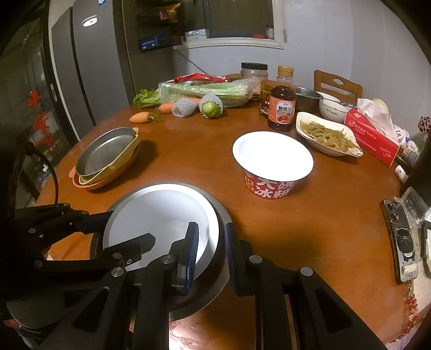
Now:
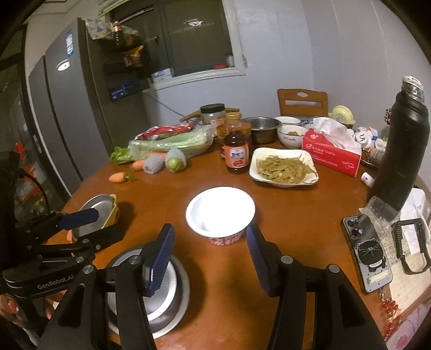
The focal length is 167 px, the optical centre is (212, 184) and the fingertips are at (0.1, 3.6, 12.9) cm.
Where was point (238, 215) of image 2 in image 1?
[293, 164]
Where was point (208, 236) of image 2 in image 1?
[259, 176]
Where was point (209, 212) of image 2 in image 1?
[258, 153]
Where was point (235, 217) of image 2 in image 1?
[290, 165]
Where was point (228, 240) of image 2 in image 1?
[278, 191]
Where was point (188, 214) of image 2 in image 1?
[235, 150]
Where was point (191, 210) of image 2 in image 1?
[239, 145]
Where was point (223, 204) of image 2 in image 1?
[273, 151]
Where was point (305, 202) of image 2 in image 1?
[349, 174]
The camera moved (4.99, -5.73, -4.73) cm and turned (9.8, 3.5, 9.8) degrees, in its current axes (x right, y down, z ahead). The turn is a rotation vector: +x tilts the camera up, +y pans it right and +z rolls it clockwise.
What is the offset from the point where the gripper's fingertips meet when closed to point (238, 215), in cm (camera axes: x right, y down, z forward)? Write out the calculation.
In image 1: (293, 164)
Lens distortion: too large to triangulate
Estimated depth ≈ 27.2 cm
Right of the camera ≈ 4.3 cm
Down from the camera ≈ 5.2 cm
Offset = (right, down, depth) − fingertips = (4.3, 5.2, 27.2) − (0.1, 3.6, 12.9) = (4.2, 1.6, 14.3) cm
Would the fingertips close on that exact spot? no
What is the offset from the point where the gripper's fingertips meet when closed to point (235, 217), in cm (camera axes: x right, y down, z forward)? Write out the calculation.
In image 1: (290, 165)
Lens distortion: too large to triangulate
Estimated depth ≈ 27.6 cm
Right of the camera = (x − centre x) × depth ÷ focal length = (235 − 212) × 27.6 ÷ 167 = 3.8 cm
Down from the camera = (y − centre y) × depth ÷ focal length = (217 − 184) × 27.6 ÷ 167 = 5.5 cm
Offset = (right, down, depth) − fingertips = (3.8, 5.5, 27.6) − (0.1, 3.6, 12.9) = (3.7, 1.9, 14.7) cm
Would the fingertips close on that exact spot? no
